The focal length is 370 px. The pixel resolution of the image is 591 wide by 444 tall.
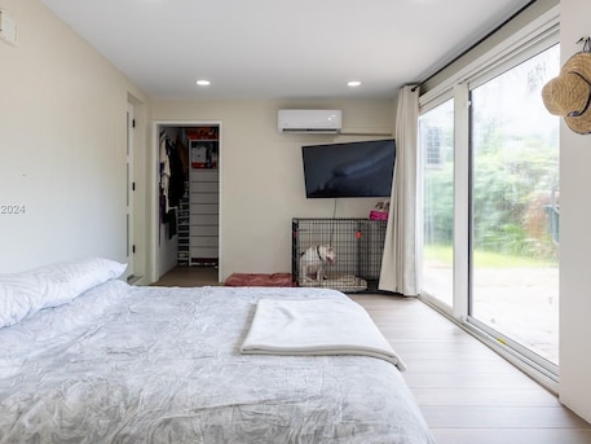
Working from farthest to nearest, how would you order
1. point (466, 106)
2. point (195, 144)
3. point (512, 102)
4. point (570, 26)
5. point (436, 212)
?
point (195, 144)
point (436, 212)
point (466, 106)
point (512, 102)
point (570, 26)

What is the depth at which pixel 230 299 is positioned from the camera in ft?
6.93

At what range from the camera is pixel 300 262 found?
176 inches

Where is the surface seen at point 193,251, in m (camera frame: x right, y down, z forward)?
(-1.74, 0.49, 6.22)

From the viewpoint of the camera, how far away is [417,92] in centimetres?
404

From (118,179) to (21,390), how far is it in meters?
2.69

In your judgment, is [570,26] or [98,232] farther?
[98,232]

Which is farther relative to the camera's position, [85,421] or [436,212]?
[436,212]

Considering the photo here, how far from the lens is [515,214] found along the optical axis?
268cm

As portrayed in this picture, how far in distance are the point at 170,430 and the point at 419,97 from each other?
13.0 feet

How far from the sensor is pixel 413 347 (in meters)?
2.82

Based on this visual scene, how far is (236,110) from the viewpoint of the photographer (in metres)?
4.57

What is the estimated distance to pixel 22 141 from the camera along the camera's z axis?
2.01 metres

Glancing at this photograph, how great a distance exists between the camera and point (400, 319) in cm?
349

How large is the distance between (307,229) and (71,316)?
3.35 m

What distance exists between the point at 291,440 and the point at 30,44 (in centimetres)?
247

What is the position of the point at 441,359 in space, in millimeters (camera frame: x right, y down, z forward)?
(983, 925, 2642)

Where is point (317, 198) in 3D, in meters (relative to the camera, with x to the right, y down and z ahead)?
(0.26, -0.30, 4.69)

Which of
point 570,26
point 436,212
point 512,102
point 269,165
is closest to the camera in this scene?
point 570,26

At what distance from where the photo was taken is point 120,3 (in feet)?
7.20

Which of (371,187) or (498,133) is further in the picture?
(371,187)

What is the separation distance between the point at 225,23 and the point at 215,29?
0.12 metres

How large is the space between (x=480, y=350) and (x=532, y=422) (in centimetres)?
92
